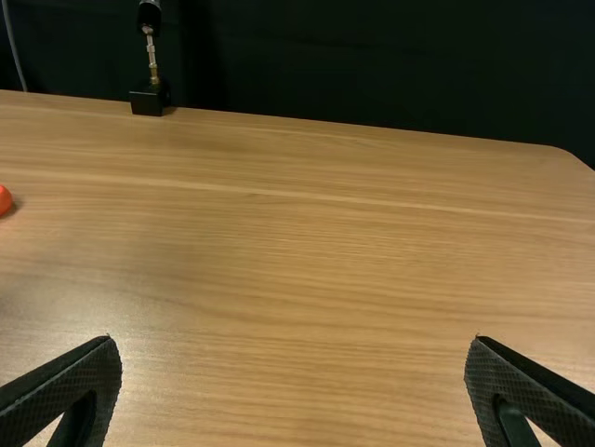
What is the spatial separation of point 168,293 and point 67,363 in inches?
8.57

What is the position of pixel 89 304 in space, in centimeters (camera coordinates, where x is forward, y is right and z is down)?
(27.0, -15.2, 6.0)

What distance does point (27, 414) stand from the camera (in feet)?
0.211

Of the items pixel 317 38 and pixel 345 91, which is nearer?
pixel 317 38

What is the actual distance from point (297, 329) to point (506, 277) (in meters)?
0.213

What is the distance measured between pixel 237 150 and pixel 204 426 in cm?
35.8

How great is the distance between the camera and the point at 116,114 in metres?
0.551

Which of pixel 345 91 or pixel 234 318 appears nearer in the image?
pixel 234 318

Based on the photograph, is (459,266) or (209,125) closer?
(459,266)

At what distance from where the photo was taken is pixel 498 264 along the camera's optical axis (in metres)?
0.354

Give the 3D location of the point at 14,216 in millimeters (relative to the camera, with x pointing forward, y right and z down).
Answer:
(341, -265, -8)

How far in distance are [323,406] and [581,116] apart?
77.6 cm

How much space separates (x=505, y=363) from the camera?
0.077m

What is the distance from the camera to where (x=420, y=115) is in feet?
2.312

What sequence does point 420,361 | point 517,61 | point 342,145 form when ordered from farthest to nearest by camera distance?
point 517,61, point 342,145, point 420,361

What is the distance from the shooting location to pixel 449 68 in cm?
65.1

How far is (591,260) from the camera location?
373 mm

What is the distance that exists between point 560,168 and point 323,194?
399 mm

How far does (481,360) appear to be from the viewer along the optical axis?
0.087m

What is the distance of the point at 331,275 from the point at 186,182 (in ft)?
0.673

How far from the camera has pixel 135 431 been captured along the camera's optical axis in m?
0.204

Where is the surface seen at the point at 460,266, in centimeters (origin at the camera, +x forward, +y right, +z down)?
(34.4, 16.2, 4.0)

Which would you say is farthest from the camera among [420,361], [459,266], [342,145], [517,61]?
[517,61]
